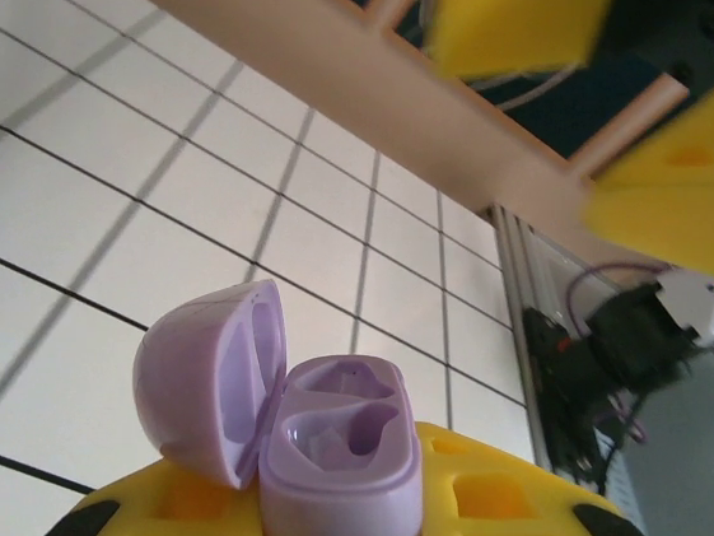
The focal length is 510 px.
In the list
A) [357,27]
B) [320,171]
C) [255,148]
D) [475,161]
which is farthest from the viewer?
[475,161]

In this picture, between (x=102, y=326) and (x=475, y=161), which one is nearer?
(x=102, y=326)

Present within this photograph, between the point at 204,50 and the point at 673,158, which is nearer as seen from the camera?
the point at 673,158

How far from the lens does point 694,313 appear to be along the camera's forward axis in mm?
426

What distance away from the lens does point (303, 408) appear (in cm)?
7.3

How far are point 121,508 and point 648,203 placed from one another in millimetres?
93

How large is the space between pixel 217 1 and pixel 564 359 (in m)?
0.58

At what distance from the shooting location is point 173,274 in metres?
0.35

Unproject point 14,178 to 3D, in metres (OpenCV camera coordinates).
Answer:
(-0.227, -0.059, 0.323)

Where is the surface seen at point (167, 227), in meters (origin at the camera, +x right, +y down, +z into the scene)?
(-0.143, -0.031, 0.373)

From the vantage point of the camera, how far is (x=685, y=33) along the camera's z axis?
14.2 cm

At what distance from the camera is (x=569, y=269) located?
0.78 metres

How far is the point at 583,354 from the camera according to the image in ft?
1.68

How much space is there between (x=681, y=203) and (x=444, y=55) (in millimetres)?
60

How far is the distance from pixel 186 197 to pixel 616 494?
19.19 inches

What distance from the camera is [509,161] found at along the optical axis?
2.376 feet

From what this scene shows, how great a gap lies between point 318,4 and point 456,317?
0.41m

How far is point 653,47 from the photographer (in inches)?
5.99

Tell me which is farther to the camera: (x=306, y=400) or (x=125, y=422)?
(x=125, y=422)

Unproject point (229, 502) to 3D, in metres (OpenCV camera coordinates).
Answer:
(-0.016, 0.030, 0.064)

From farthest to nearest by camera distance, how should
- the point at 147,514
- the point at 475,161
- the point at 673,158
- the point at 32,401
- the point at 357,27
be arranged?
the point at 475,161 > the point at 357,27 > the point at 32,401 > the point at 673,158 > the point at 147,514

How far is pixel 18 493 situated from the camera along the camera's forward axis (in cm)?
22.7

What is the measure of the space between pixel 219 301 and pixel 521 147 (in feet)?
2.31
